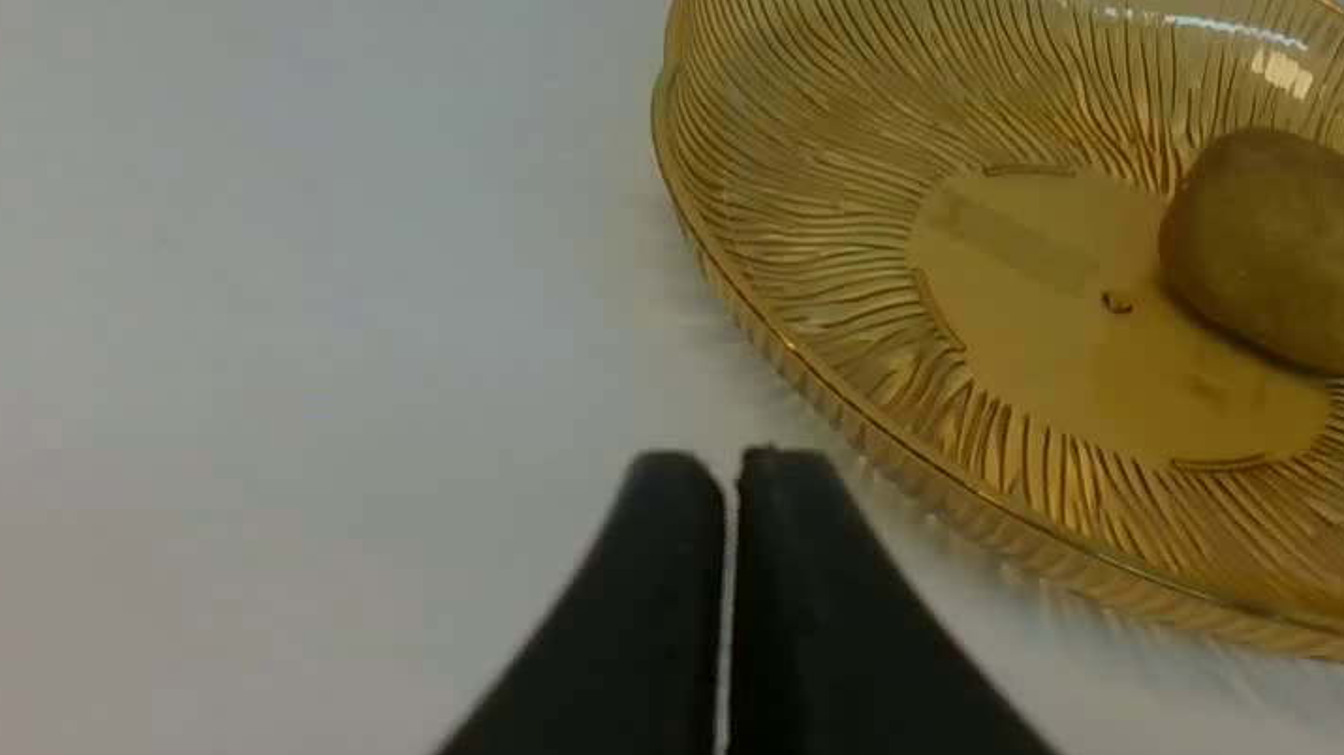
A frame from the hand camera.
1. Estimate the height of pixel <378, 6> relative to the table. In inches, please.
Its height is 0.0 in.
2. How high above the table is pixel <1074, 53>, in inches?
Its height is 0.6 in.
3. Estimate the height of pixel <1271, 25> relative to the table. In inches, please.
It's 1.3 in up.
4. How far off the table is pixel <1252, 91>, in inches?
Its height is 0.8 in.
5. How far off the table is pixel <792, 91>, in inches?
It's 0.7 in up.
